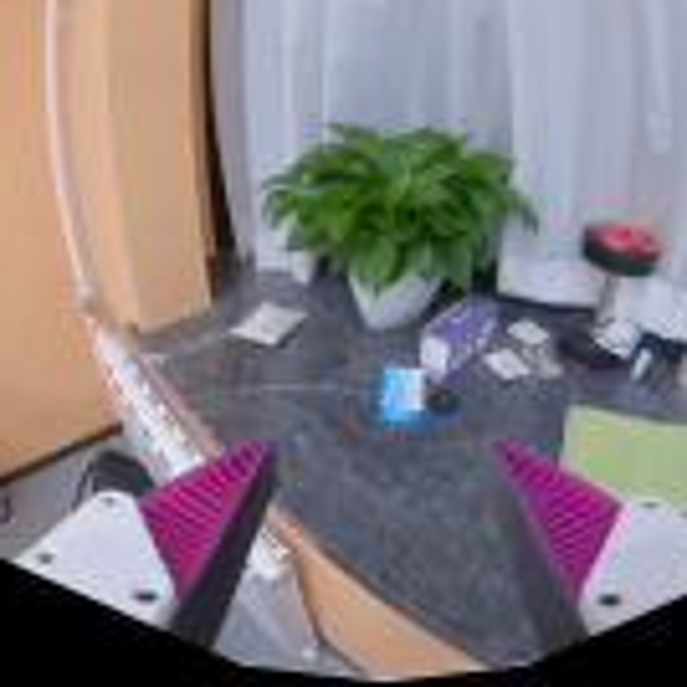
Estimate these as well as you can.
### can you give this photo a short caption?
gripper facing a cluttered dark countertop

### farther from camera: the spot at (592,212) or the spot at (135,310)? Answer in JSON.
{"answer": "spot at (135,310)"}

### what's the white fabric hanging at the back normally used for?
it's a curtain, normally used to cover a window and soften light or give privacy.

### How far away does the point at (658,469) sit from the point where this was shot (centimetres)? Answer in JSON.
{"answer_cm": 55.1}

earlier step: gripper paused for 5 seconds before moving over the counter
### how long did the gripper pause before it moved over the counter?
it paused for 5 seconds.

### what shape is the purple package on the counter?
a rectangular box

